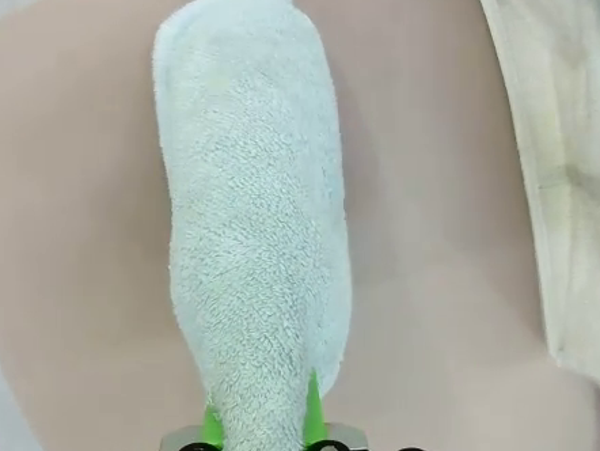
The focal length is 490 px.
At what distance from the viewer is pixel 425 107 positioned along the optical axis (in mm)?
282

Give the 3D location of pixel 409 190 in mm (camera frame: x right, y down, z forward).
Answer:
(66, -21, 290)

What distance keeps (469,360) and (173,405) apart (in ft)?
0.669

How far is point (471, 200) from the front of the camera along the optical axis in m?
0.294

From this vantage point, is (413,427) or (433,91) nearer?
(433,91)

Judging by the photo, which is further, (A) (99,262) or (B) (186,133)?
(A) (99,262)

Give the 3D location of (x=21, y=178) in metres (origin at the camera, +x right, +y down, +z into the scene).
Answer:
(-0.174, -0.033, 0.274)

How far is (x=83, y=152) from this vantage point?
27.5 cm

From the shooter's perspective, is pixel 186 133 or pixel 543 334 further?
pixel 543 334

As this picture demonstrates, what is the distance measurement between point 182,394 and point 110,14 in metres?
0.247

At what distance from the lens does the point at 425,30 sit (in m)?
0.273

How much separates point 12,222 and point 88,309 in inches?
3.01

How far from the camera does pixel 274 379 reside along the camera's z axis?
4.72 inches

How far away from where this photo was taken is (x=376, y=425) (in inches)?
12.53

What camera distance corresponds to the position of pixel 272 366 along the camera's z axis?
0.401ft

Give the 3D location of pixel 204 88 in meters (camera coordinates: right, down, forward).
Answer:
(-0.036, -0.053, 0.183)

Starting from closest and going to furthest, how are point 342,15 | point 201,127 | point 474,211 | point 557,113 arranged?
point 201,127, point 557,113, point 342,15, point 474,211

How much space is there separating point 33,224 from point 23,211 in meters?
0.011

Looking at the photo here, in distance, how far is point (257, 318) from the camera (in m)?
0.130

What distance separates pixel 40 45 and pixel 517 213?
318 millimetres

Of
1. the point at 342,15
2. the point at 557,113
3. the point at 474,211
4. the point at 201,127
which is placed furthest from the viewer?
the point at 474,211

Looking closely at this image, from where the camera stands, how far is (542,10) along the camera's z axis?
22.4 centimetres

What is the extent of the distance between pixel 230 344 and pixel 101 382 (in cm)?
22.3
